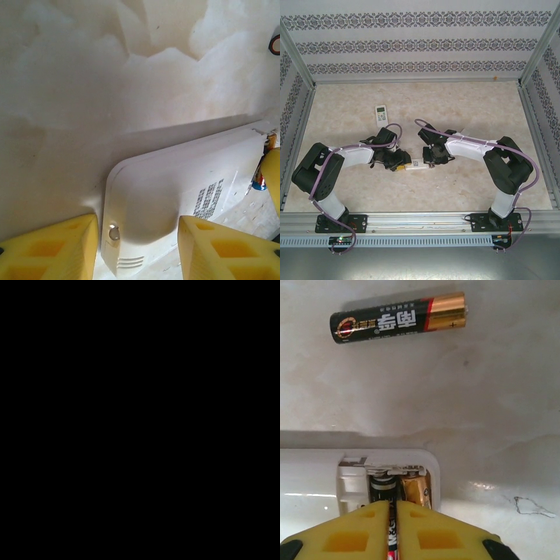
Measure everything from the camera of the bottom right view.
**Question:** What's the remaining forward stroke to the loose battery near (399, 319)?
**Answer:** ~14 mm

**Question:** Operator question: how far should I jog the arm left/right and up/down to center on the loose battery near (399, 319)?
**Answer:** right: 2 mm, then up: 66 mm

